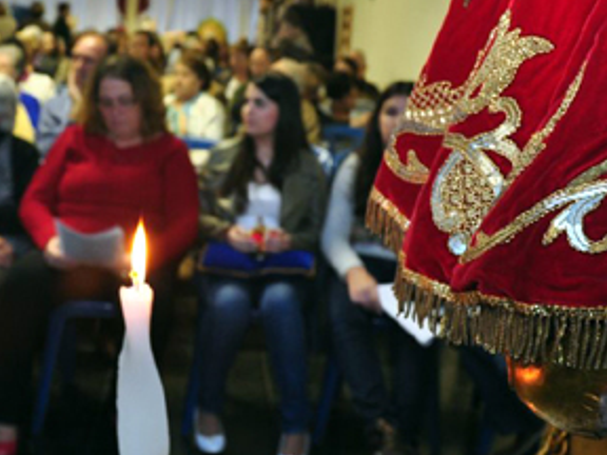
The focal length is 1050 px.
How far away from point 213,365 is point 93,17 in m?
15.6

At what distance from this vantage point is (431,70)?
103 cm

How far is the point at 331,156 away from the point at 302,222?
0.73m

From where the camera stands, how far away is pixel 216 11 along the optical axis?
1788 centimetres

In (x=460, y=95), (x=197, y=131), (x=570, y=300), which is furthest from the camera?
(x=197, y=131)

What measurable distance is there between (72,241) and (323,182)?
2.74 feet

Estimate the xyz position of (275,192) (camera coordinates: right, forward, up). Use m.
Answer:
(-0.09, 3.44, 0.11)

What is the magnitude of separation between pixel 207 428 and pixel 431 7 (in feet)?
9.98

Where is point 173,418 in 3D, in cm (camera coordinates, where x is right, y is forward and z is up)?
(-45, 366, -66)

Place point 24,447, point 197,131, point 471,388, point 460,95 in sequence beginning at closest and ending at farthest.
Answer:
point 460,95 < point 24,447 < point 471,388 < point 197,131

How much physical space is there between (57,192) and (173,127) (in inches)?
91.6

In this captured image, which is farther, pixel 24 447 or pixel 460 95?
pixel 24 447

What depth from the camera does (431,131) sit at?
38.6 inches

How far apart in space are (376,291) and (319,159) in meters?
0.75

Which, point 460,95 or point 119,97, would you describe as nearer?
point 460,95

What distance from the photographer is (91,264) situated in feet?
10.5

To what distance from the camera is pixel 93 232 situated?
131 inches

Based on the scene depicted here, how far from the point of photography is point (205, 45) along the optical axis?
34.2ft

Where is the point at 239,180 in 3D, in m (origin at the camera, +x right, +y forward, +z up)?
(-0.21, 3.43, 0.16)

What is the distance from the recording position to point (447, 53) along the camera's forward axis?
3.31 feet

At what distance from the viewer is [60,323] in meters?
3.36

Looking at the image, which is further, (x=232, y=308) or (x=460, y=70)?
(x=232, y=308)

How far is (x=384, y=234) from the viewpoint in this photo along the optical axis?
3.46ft
